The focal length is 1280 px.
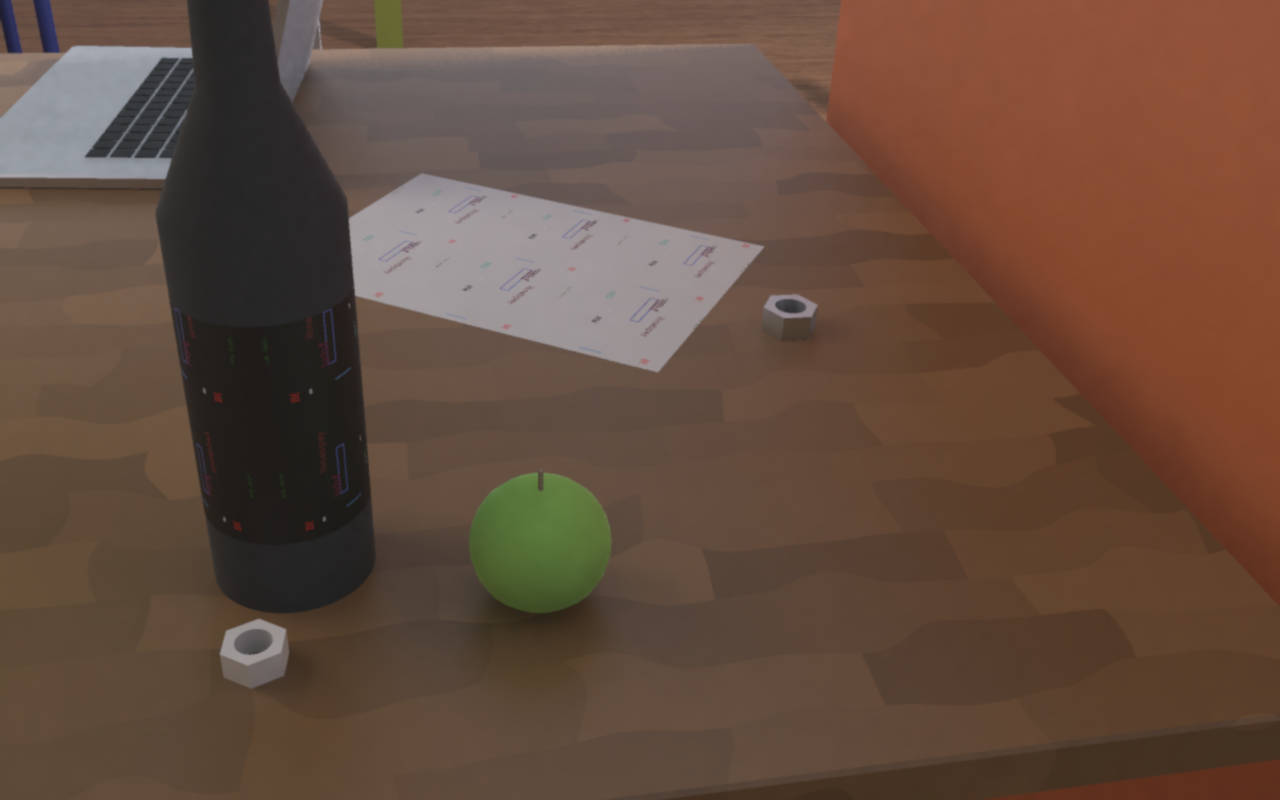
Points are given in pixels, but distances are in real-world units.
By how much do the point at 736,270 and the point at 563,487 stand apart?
0.379 meters

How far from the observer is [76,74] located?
1190 millimetres

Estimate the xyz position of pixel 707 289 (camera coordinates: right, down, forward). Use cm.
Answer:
(4.7, -7.7, 89.4)

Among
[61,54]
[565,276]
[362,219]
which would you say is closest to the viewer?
[565,276]

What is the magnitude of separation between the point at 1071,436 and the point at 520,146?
565 millimetres

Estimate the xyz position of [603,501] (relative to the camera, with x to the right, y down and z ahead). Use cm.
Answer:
(-1.9, 5.4, 67.6)

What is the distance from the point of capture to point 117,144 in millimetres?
1046

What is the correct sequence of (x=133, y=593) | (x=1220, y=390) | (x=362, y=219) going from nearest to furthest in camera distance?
(x=133, y=593) → (x=1220, y=390) → (x=362, y=219)

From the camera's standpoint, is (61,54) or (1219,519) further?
(61,54)

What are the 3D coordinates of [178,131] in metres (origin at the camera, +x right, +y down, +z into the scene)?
(-0.387, -0.225, 1.074)

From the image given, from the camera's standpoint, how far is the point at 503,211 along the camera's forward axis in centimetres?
99.4

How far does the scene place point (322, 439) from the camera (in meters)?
0.552

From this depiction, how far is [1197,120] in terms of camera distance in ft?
2.704

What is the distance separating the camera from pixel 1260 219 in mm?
772

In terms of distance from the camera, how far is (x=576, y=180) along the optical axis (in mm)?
1055

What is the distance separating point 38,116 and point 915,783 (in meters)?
0.931

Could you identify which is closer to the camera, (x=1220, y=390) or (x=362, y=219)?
(x=1220, y=390)

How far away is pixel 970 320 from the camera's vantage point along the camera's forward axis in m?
0.872

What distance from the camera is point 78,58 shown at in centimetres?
123.1

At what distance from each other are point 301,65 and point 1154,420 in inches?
31.83

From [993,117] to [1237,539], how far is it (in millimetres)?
441

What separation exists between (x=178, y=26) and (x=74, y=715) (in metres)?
3.461

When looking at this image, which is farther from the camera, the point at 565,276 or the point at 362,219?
the point at 362,219
